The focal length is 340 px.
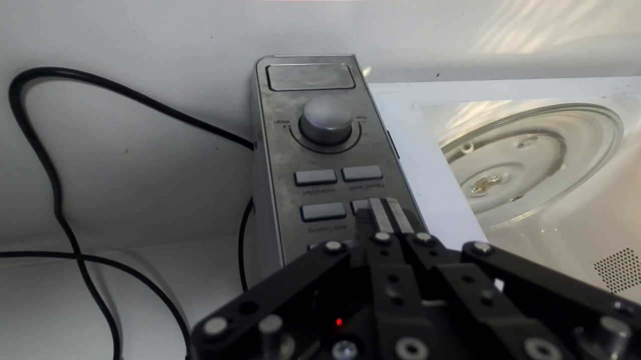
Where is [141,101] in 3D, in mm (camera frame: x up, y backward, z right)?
(63, -274, -139)

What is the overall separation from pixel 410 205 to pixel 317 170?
0.06m

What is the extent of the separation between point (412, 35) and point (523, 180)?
0.26 meters

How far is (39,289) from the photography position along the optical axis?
40.8 centimetres

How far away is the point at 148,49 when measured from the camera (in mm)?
242

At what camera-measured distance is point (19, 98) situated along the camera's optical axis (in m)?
0.25

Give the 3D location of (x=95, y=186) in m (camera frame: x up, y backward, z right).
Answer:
(-0.007, -0.349, -0.224)

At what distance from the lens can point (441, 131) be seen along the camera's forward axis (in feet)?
1.02

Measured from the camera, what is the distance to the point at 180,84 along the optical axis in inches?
10.66

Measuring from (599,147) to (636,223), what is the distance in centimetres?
11.1

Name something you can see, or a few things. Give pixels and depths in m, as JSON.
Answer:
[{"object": "control panel", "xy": [280, 155], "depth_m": 0.197}]

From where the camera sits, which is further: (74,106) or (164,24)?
(74,106)

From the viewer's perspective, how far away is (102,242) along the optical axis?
437 mm

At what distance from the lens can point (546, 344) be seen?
2.79 inches

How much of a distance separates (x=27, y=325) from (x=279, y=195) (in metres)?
0.41

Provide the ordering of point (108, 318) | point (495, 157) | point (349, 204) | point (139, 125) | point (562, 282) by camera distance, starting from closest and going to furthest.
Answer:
point (562, 282) < point (349, 204) < point (139, 125) < point (495, 157) < point (108, 318)

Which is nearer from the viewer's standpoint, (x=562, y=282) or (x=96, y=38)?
(x=562, y=282)

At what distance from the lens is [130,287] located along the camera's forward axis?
1.403 feet
